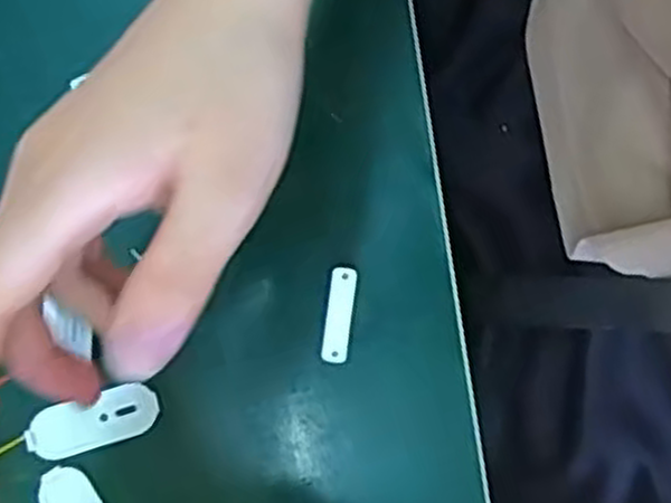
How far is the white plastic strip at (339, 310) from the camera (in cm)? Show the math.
Endpoints: (345, 267), (332, 365)
Physical span ≈ 3.9 cm
Apparent span = √((345 − 332)² + (365 − 267)²) = 99 px
Focal length ≈ 880 px
Distance = focal length × physical span / apparent span = 880 × 3.9 / 99 = 34.7 cm
